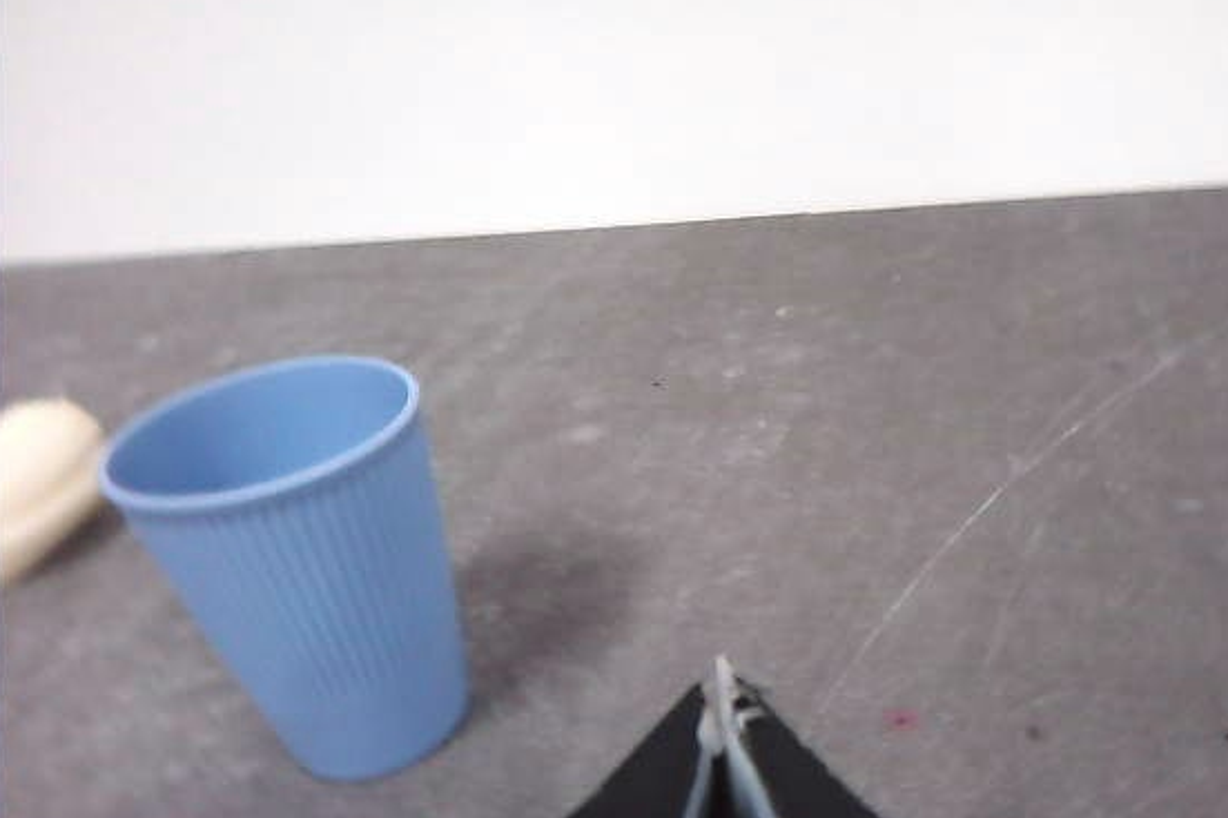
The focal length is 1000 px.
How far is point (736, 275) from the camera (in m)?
0.626
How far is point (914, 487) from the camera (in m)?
0.400
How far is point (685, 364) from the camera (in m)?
0.526
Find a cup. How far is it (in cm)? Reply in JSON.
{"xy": [295, 553], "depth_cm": 24.6}
